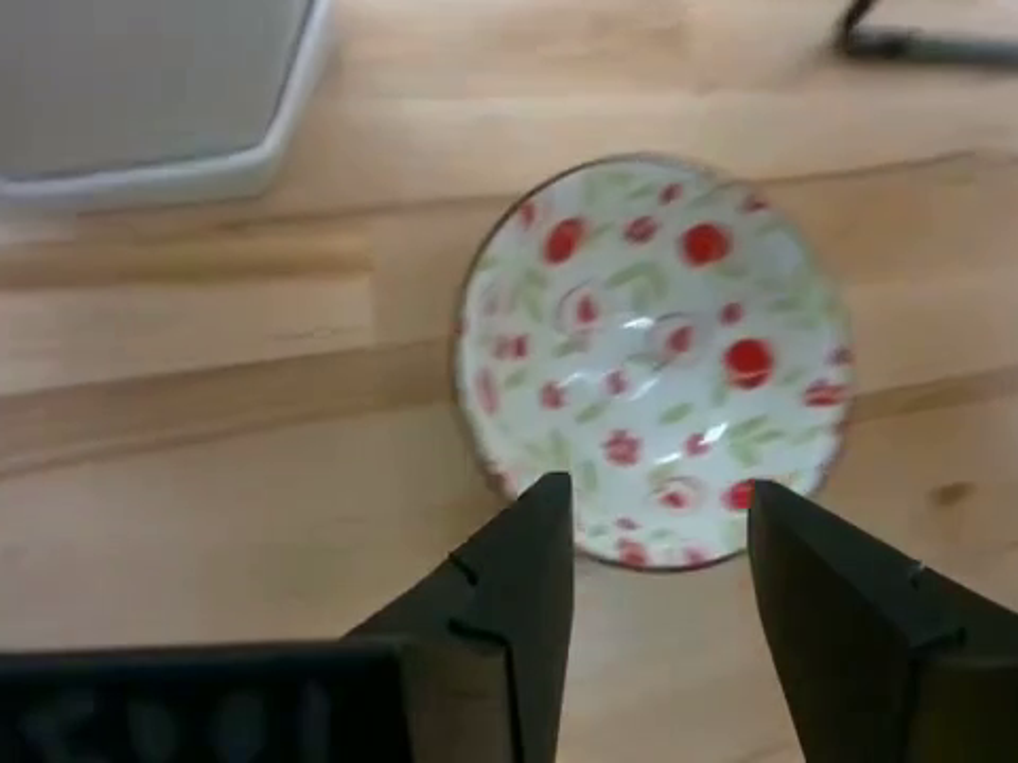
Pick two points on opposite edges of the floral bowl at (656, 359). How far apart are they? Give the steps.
True size: about 11.8 cm
Edges: (496, 485), (801, 235)
Size in pixels = sqrt((801 - 496)^2 + (485 - 235)^2) = 394 px
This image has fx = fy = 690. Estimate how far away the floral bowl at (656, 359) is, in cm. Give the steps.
Distance from the camera = focal length * true size / size in pixels = 690 * 11.8 / 394 = 20.7 cm
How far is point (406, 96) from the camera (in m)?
0.238
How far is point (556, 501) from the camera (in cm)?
9.4
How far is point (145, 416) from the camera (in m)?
0.200
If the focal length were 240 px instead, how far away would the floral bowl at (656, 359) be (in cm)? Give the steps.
Distance from the camera = focal length * true size / size in pixels = 240 * 11.8 / 394 = 7.2 cm
